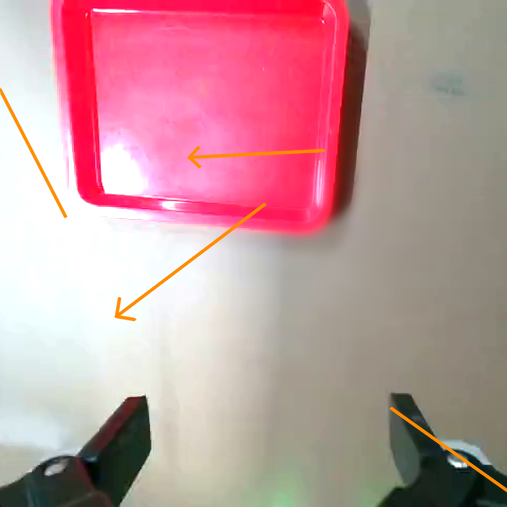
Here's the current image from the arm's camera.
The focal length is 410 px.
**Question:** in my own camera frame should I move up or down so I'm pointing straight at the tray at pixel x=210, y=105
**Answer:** Up.

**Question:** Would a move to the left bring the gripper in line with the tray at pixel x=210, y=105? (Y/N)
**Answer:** Y.

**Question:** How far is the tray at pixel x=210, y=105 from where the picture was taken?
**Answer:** Approximately 487 mm.

